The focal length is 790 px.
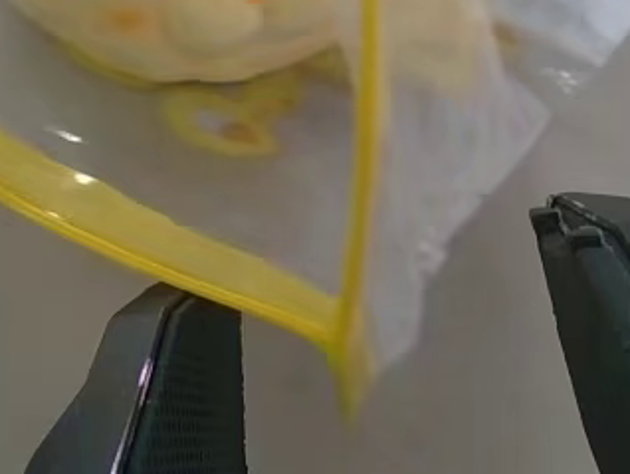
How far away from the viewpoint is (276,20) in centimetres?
11.2

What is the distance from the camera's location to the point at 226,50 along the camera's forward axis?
114 millimetres

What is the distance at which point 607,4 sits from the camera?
17.5cm

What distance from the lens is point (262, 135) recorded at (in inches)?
5.30

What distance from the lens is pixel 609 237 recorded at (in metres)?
0.077

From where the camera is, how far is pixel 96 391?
0.238ft

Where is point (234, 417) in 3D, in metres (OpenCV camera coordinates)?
(-0.009, 0.020, 0.088)

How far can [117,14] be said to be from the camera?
0.370 ft

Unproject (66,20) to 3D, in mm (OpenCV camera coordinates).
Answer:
(-37, -32, 115)

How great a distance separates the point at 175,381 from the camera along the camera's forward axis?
0.242ft

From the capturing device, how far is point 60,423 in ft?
0.233
